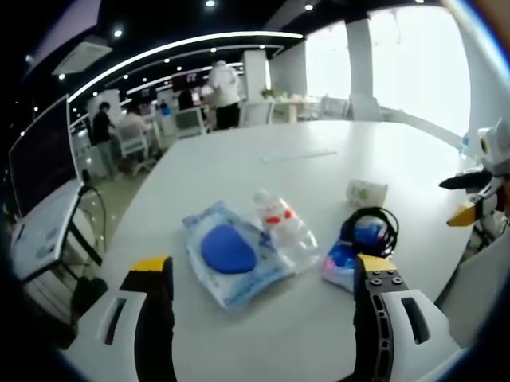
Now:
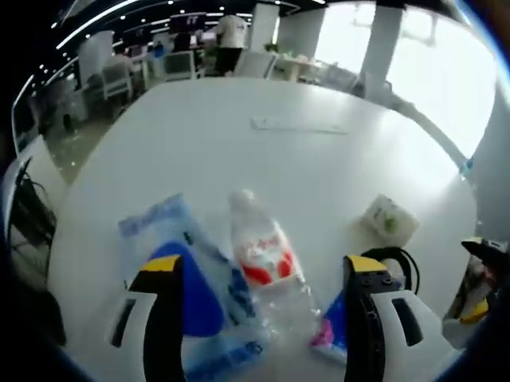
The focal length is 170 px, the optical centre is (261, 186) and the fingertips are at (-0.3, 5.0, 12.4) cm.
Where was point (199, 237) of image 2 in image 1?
[238, 220]
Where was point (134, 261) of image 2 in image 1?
[195, 238]
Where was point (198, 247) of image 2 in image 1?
[238, 225]
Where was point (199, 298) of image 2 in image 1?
[241, 249]
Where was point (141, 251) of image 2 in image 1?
[201, 232]
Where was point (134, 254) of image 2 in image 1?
[196, 235]
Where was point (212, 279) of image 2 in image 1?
[248, 240]
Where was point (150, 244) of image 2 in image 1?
[207, 228]
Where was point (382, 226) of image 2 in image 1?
[358, 196]
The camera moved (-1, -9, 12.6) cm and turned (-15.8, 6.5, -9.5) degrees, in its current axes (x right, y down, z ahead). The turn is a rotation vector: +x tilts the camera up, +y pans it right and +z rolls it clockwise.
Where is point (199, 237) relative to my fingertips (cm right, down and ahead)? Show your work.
Same point in image 1: (238, 220)
Lens distortion: small
Without the rotation = (238, 220) rotated by (15.8, -6.5, 9.5) degrees = (217, 167)
Parallax in y = 167 - 237 = -70 px
Pixels from centre = 167 - 186 = -19 px
Depth = (focal length × move down - pixels from centre × move ahead) / parallax = (170 × (-9) - (-19) × 12.6) / (-70) = (-1530 - (-239.4)) / (-70) = -1290.6 / (-70) = 18.4 cm
Right of the camera ≈ -7.3 cm
Down from the camera ≈ 6.0 cm
From the fingertips = (right, down, depth) - fingertips = (-7.3, 6.0, 18.4) - (-0.3, 5.0, 12.4) = (-7.0, 1.0, 6.0) cm
Between the fingers? no
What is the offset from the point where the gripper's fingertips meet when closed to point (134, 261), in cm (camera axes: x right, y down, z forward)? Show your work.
Same point in image 1: (195, 238)
Lens distortion: too large to triangulate
Depth ≈ 13.4 cm
Right of the camera ≈ -14.1 cm
Down from the camera ≈ 8.3 cm
From the fingertips = (right, down, depth) - fingertips = (-14.1, 8.3, 13.4) - (-0.3, 5.0, 12.4) = (-13.8, 3.3, 1.0) cm
Between the fingers? no
